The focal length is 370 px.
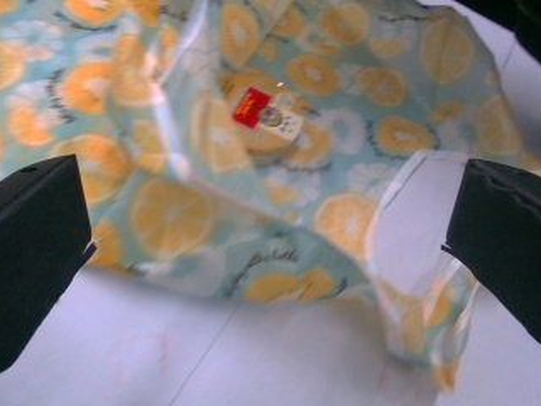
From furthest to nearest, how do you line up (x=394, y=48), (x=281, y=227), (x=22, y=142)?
(x=394, y=48), (x=22, y=142), (x=281, y=227)

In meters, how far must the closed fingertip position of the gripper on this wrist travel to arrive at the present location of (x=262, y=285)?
0.084

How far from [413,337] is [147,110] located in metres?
0.199

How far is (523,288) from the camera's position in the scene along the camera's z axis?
2.88 inches

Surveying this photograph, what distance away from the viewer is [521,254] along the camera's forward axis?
2.86 inches

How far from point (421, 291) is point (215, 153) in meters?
0.169

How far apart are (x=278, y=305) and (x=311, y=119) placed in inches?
6.03

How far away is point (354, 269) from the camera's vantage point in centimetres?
18.5

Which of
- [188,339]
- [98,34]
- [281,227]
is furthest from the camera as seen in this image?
[98,34]

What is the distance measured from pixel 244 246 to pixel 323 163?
0.413 ft

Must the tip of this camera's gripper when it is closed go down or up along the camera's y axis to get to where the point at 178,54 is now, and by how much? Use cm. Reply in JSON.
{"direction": "up", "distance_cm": 7.0}

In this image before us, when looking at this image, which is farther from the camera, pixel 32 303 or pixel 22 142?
pixel 22 142

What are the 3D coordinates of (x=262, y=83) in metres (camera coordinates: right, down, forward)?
(-0.006, -0.088, 0.273)

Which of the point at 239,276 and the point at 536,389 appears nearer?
the point at 239,276

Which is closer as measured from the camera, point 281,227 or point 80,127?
point 281,227

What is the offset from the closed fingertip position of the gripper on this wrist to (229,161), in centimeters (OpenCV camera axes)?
(-1.8, -1.6, 7.5)

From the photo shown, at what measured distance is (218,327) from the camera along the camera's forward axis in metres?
0.206

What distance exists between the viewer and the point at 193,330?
20.1 centimetres

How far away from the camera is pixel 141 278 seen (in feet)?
0.676

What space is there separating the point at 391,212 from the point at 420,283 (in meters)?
0.053

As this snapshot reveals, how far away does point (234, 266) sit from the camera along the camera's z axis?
179 mm

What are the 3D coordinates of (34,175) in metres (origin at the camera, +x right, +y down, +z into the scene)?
(-0.047, -0.006, 0.069)

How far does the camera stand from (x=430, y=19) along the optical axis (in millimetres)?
317

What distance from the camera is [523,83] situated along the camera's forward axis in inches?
16.02

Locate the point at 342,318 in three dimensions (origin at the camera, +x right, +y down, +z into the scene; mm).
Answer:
(44, 71, 229)

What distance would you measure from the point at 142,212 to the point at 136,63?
0.078 metres

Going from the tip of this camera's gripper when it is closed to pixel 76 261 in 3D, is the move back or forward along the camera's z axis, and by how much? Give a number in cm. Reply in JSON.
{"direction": "back", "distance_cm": 3.0}
